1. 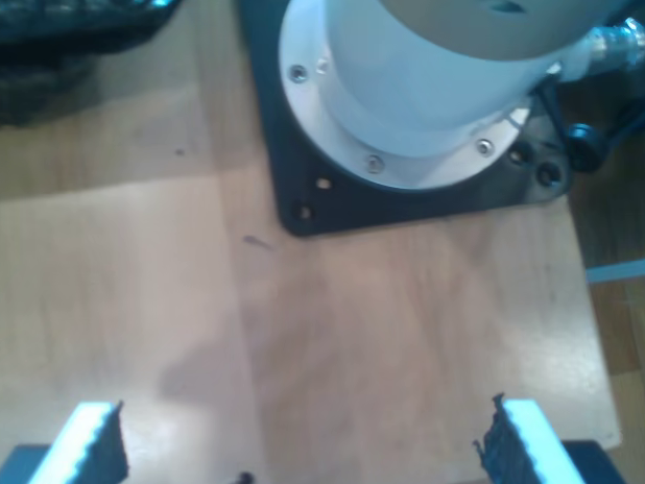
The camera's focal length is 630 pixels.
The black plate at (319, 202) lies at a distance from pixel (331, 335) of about 6.2 centimeters.
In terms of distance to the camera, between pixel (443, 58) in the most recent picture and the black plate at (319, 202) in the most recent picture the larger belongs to the black plate at (319, 202) in the most recent picture.
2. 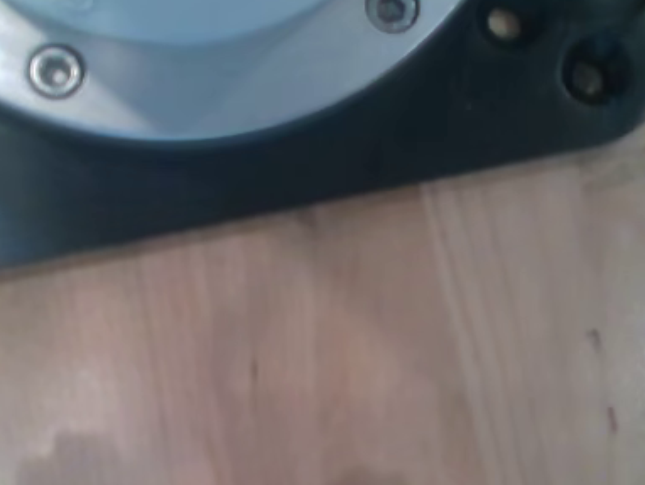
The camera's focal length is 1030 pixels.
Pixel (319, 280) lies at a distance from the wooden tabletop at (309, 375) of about 1.7 centimeters.
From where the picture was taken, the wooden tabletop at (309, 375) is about 17.6 centimeters away.
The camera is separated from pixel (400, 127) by 16.1 centimeters.
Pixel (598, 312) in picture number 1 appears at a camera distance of 113.4 centimeters.
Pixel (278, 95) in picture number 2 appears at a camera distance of 15.7 centimeters.
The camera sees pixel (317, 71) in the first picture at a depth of 29.4 centimeters.
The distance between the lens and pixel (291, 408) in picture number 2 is 17.5 centimeters.
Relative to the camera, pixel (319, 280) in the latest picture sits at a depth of 17.7 centimeters.
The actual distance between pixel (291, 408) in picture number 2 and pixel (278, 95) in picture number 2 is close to 5.4 centimeters.
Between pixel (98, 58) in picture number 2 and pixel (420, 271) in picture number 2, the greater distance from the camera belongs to pixel (420, 271) in picture number 2.
